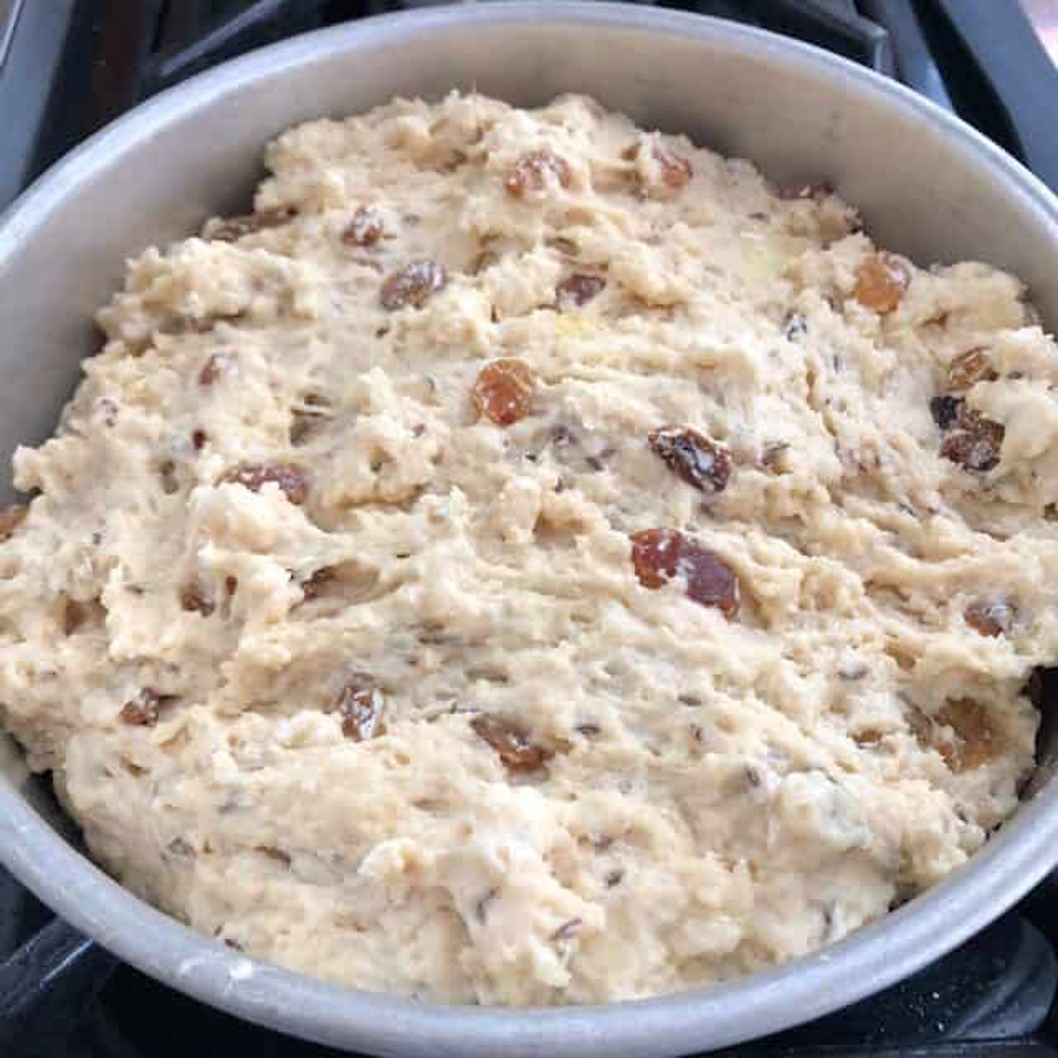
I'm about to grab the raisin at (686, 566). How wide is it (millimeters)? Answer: Around 11 mm.
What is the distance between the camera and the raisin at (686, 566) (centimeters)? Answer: Around 37.2 cm.
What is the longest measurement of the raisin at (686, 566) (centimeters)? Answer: Around 2.2 cm.
